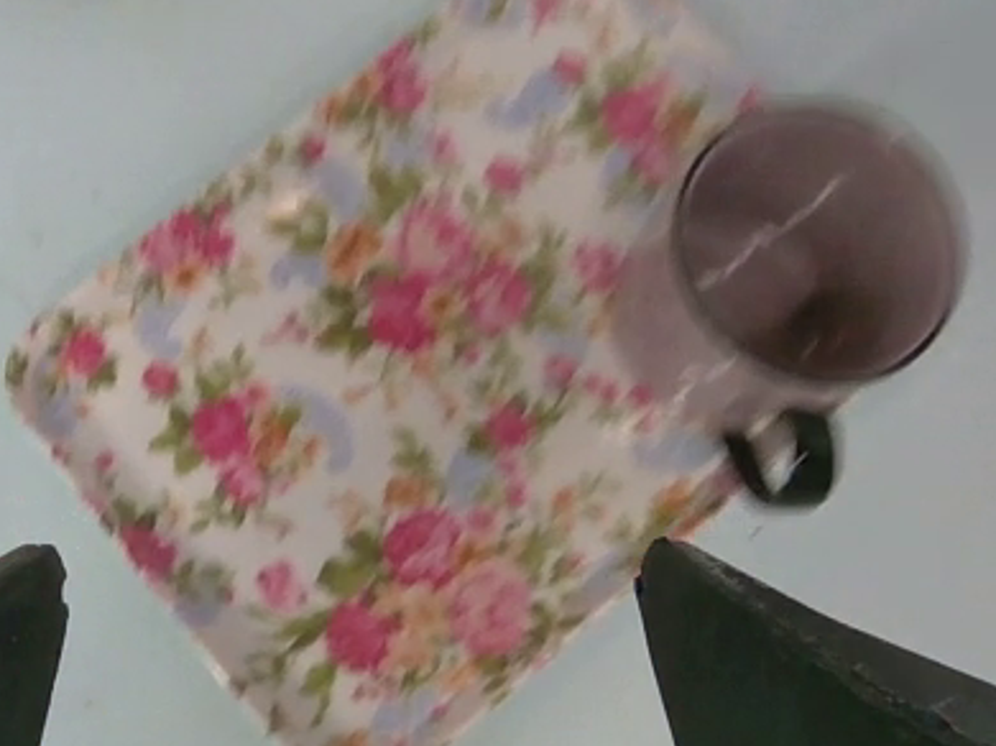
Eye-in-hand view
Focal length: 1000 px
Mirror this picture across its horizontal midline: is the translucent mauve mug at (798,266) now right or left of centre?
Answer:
Right.
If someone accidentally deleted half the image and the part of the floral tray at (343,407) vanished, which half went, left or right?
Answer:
Left.
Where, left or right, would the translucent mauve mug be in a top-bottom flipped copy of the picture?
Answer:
Right.
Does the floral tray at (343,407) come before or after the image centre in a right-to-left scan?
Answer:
After.
